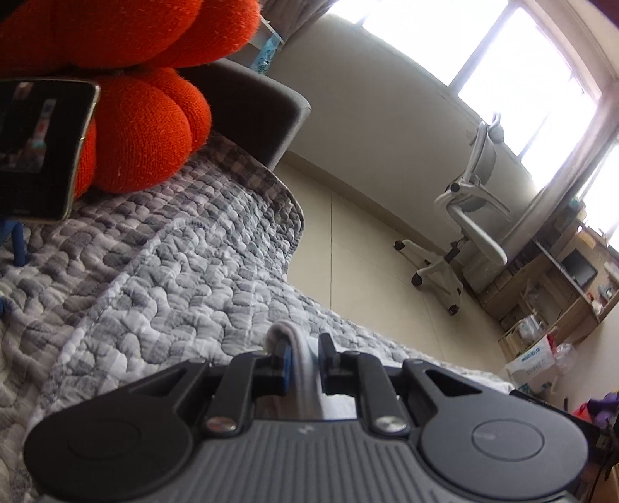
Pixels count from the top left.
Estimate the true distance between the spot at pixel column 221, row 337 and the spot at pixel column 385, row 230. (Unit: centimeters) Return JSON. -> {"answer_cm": 188.8}
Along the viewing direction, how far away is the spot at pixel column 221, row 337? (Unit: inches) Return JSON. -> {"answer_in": 6.8}
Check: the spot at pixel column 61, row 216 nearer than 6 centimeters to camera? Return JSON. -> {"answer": false}
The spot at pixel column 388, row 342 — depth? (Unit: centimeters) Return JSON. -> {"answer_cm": 30.6}
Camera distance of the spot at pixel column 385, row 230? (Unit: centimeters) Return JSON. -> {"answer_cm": 193.2}
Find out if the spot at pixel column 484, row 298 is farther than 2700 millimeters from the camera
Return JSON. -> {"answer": false}
